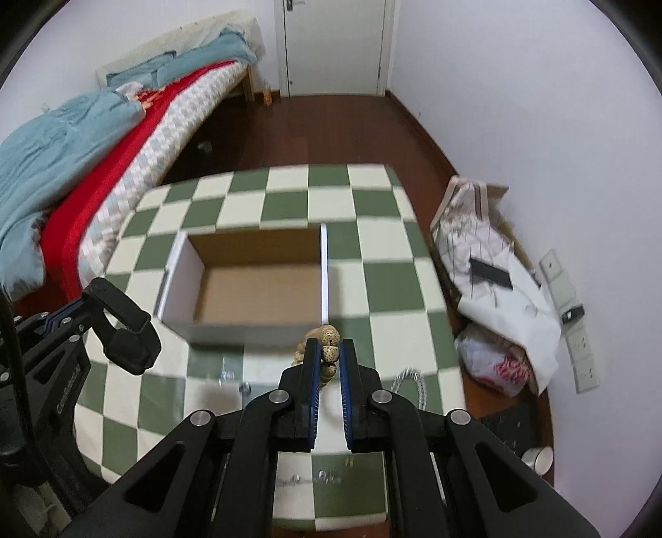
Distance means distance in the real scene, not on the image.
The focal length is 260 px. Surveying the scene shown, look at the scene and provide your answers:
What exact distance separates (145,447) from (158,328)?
0.168 metres

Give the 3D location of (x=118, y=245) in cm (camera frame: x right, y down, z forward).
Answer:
(-41.0, -7.0, 36.7)

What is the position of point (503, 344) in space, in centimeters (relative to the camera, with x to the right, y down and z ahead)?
(45.1, 16.3, 53.9)

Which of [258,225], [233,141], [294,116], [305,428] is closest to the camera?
[305,428]

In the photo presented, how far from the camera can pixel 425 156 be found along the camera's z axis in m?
1.295

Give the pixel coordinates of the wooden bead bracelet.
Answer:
[329, 346]

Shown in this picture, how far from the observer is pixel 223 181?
0.446 metres

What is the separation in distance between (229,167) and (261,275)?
1152mm

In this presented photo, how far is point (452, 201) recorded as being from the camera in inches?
26.67

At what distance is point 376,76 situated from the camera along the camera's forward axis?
1667 millimetres

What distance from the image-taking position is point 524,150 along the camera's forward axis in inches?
23.57

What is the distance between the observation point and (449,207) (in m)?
0.683

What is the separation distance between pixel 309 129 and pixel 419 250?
4.667 ft

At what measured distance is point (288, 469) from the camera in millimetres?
214

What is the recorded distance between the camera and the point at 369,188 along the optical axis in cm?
43.1

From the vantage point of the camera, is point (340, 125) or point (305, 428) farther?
point (340, 125)

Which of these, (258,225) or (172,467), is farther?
(258,225)

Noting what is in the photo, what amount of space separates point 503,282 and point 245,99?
233.3 centimetres
